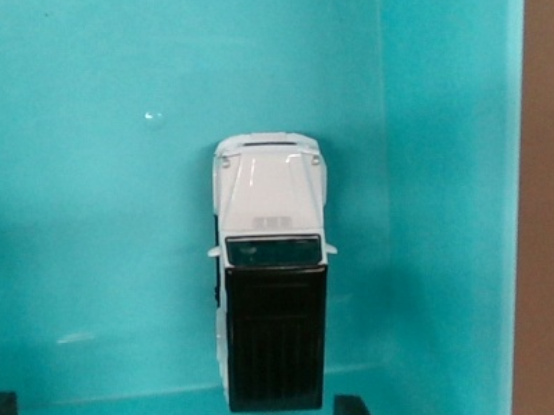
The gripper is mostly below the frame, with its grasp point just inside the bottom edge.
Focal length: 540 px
How much do the fingers need to go left or right to get in line with the turquoise bin at (15, 63), in cm? Round it. Tell me briefly.
=> About 8 cm left.
In the wrist camera image, what side-to-side and up-down translation aligns the tool tip with the white jeep toy at (270, 251), in cm? Round it. Reply in plain English.
=> 3 cm right and 3 cm up in the end effector's frame.
Find how much the turquoise bin at (15, 63) is above or below the end effector axis, per the wrist camera. Measure in cm. Round it. Tell me briefly.
=> Approximately 12 cm up.
Along the approach direction, how far is the turquoise bin at (15, 63) past the fingertips, in cm? Round it. Tell me briefly.
=> It's 10 cm.
